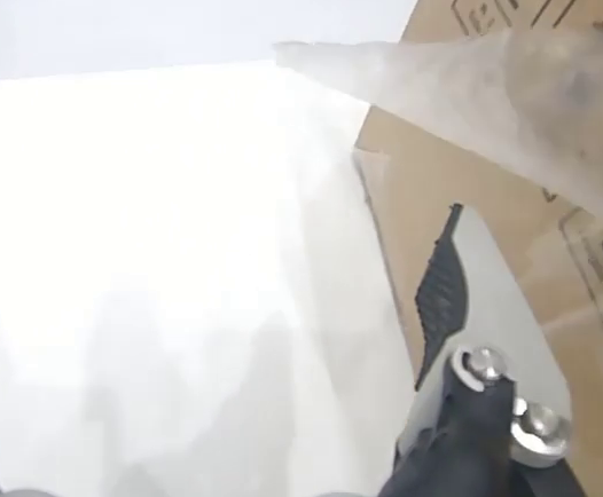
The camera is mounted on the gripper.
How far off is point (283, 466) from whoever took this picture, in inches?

8.2 inches

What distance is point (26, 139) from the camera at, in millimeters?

241 millimeters

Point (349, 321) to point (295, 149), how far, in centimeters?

8.5 centimeters

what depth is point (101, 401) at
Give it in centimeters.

20.2 centimeters

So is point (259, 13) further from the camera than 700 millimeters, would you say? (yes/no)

yes

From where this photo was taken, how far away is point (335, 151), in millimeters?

271 millimeters

